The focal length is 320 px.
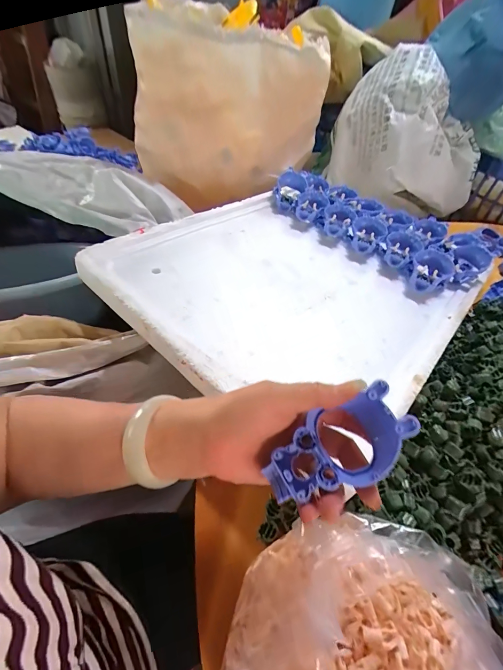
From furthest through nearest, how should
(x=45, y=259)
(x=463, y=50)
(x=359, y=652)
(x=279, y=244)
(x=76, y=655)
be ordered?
(x=463, y=50), (x=45, y=259), (x=279, y=244), (x=359, y=652), (x=76, y=655)

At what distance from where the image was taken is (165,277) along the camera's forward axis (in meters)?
0.432

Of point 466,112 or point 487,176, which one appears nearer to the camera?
point 487,176

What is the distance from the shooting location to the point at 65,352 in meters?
0.360

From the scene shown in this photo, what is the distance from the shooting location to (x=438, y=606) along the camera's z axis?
0.835ft

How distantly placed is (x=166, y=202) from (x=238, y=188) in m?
0.255

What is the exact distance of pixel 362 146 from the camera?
83.4cm

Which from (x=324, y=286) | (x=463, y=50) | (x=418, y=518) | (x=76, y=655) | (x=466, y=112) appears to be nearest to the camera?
(x=76, y=655)

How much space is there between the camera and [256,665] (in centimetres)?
22.7

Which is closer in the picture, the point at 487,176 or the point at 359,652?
the point at 359,652

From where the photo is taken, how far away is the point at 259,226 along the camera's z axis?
581 mm

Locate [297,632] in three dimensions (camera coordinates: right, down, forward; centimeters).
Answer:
(3.4, 22.1, 23.6)

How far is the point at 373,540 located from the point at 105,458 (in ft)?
0.713

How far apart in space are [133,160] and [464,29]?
1.322 meters

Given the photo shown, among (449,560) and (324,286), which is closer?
(449,560)

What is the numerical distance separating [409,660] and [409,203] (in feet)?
3.377

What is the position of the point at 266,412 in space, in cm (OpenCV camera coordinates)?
(1.0, 5.2, 21.2)

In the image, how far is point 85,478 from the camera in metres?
0.253

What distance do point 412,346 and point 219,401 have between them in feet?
0.960

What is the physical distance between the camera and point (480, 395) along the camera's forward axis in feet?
1.235

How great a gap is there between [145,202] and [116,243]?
0.593ft

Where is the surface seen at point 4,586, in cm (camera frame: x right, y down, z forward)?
(-14.6, 14.8, 18.6)

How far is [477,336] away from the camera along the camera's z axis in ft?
1.487
